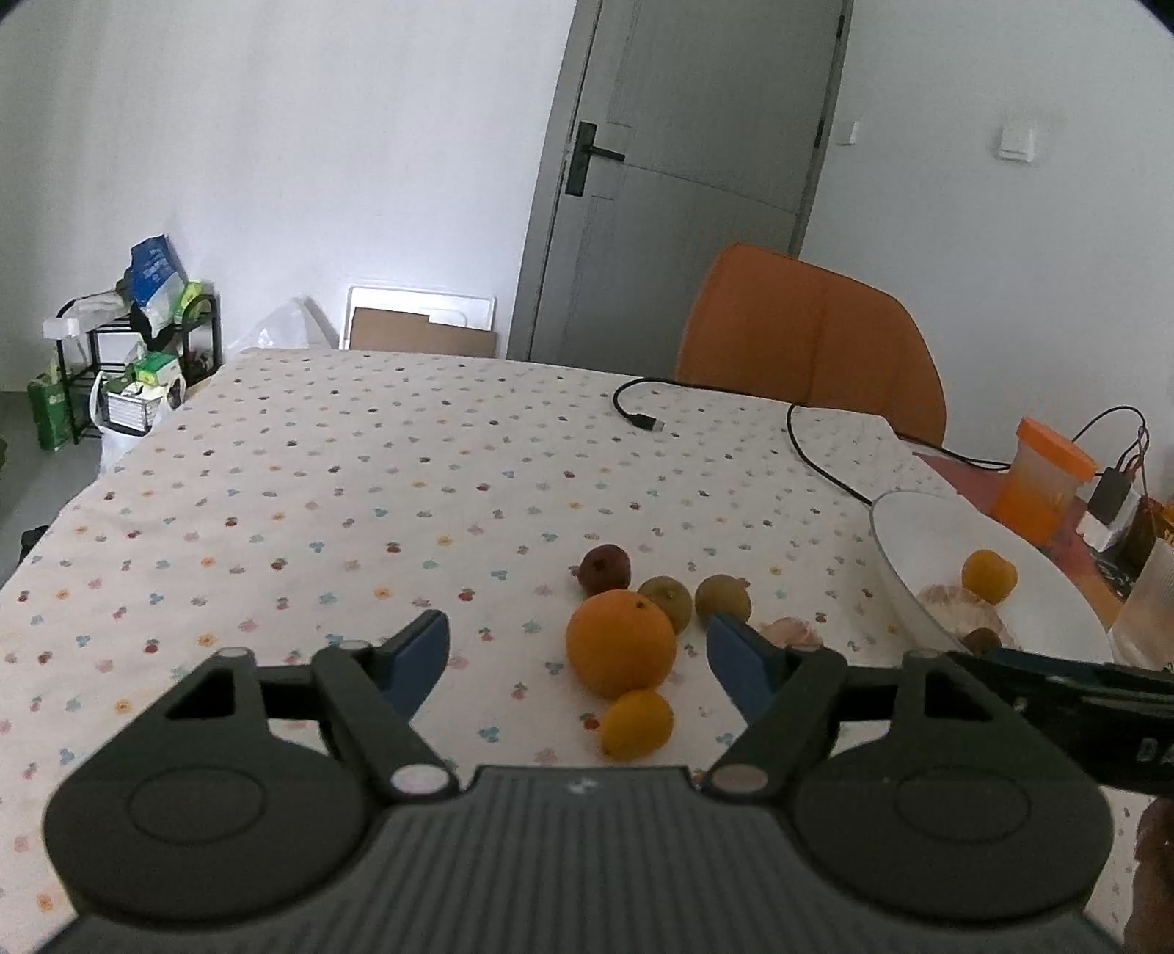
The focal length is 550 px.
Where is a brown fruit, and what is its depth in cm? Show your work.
Location: (605, 568)
Endpoints: (577, 574), (630, 563)
Apparent span = √((630 − 577)² + (574 − 563)²) = 54 px
True span ≈ 2.4 cm
Depth = focal length × true span / apparent span = 550 × 2.4 / 54 = 24.4 cm
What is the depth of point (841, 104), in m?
1.302
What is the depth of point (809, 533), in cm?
33.8
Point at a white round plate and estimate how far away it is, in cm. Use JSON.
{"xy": [923, 534], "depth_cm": 32.6}
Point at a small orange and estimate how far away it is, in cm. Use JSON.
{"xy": [988, 574], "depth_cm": 27.9}
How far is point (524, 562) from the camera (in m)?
0.263
